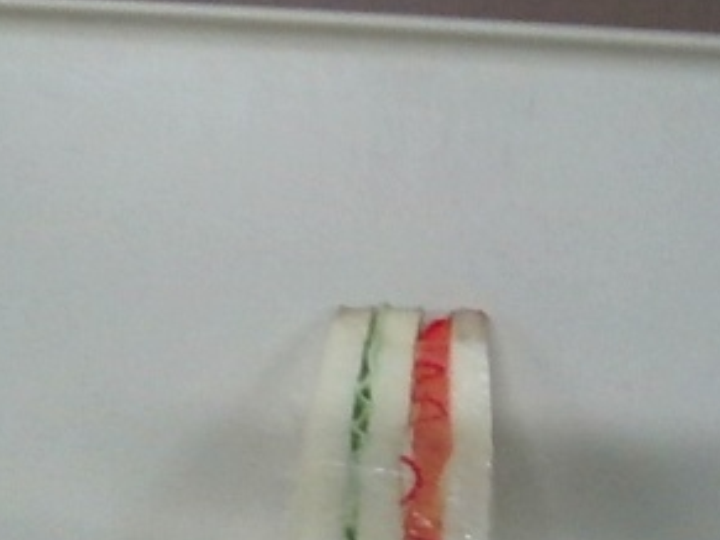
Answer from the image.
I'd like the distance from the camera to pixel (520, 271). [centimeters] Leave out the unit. 29.7
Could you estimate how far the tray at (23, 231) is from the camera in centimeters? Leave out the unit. 29.9
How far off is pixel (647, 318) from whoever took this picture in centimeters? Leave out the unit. 29.7
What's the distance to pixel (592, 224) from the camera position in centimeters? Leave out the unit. 29.6
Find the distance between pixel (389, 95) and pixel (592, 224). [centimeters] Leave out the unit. 7.3
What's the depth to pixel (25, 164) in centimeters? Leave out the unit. 29.8
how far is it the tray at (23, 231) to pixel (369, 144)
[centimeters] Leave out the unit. 11.1
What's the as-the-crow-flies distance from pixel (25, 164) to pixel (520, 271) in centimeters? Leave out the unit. 15.6
